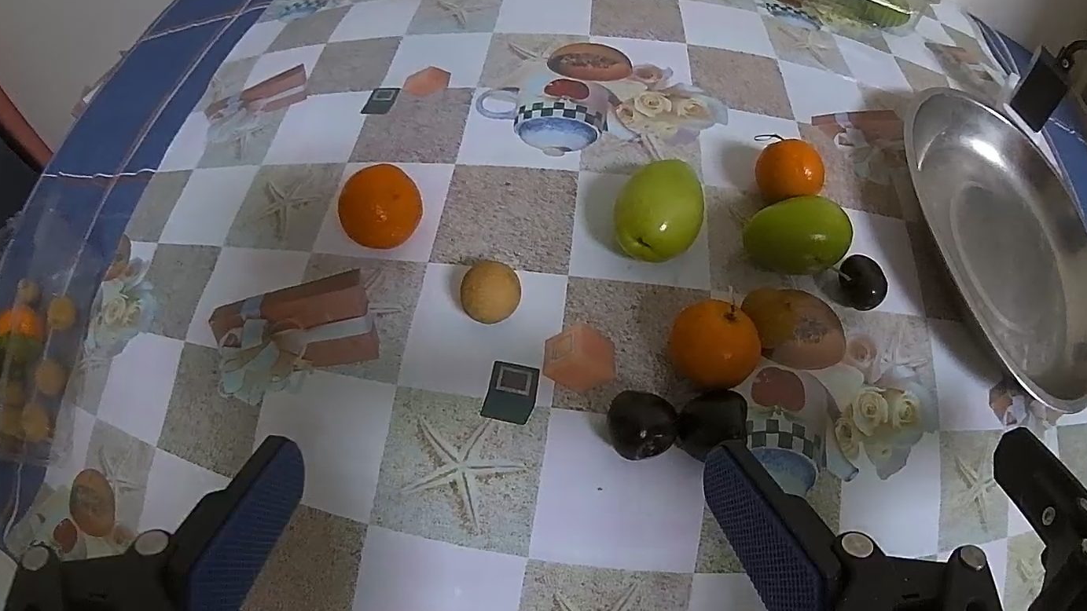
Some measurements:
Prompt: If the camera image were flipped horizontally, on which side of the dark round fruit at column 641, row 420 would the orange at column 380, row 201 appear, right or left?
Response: Right

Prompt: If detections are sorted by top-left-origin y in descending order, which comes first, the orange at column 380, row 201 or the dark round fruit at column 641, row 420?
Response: The dark round fruit

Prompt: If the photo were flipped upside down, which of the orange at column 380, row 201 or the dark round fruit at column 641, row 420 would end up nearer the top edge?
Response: The dark round fruit

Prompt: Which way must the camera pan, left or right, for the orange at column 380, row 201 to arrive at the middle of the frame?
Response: Left

